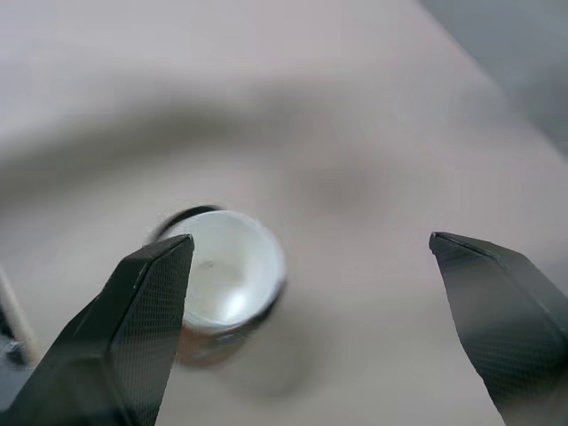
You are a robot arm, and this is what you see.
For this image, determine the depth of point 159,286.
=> About 7.7 centimetres.
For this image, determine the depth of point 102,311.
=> About 6.3 centimetres.
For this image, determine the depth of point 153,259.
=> About 7.6 centimetres.
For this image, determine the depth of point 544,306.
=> About 6.3 centimetres.
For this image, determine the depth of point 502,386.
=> About 7.1 centimetres.
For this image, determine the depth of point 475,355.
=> About 8.0 centimetres.
